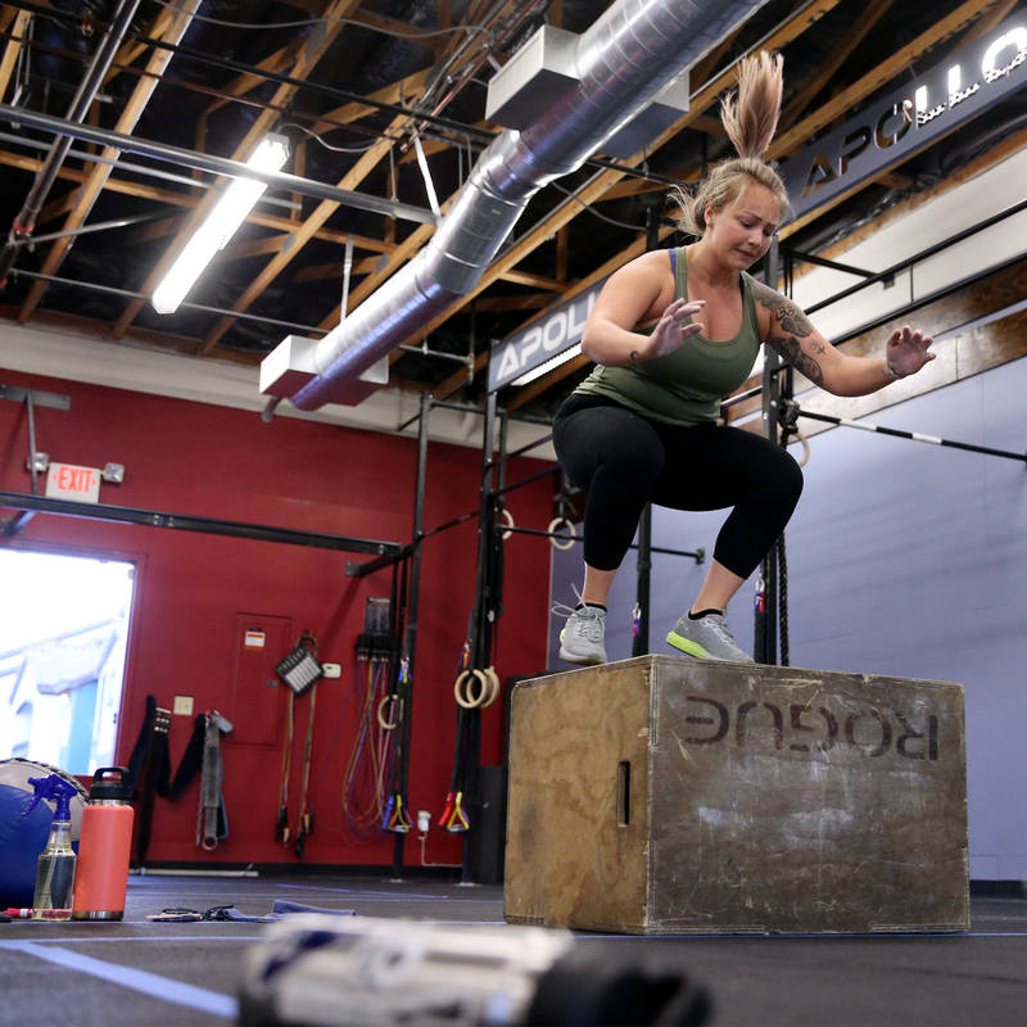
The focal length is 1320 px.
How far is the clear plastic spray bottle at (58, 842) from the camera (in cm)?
239.1
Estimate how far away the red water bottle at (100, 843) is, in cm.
237.3
